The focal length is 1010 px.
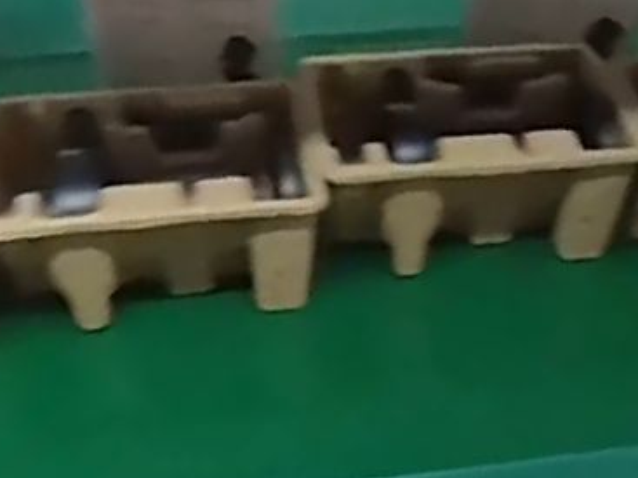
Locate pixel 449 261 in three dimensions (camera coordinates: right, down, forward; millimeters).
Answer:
(99, 17, 766)

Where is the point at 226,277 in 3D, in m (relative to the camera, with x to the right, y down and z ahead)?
(-0.066, 0.027, 0.727)

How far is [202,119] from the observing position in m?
0.712

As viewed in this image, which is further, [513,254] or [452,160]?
[513,254]

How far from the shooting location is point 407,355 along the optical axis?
83.4 cm

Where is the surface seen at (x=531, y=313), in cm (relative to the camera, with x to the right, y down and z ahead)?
(16.8, 5.9, 79.3)

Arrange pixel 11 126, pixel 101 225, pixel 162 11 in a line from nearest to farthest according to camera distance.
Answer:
pixel 101 225
pixel 11 126
pixel 162 11

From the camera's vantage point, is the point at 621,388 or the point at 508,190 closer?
the point at 508,190

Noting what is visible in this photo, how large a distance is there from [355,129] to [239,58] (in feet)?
0.493

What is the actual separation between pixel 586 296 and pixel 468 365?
11.5 centimetres

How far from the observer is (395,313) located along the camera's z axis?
2.649 feet

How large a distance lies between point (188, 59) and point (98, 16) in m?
0.077

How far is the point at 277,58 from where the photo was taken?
86.6 cm

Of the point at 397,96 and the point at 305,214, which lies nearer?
the point at 305,214

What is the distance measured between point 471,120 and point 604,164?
13.7 cm

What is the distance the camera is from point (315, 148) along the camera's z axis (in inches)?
26.74

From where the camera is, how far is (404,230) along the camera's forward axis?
2.314 ft

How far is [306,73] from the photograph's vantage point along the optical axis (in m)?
0.757

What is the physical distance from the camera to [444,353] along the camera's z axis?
0.822 metres

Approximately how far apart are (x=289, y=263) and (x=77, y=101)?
0.633 ft

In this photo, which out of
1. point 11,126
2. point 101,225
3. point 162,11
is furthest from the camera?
point 162,11

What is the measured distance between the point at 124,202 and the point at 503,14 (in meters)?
0.491

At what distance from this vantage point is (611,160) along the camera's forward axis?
0.661 meters
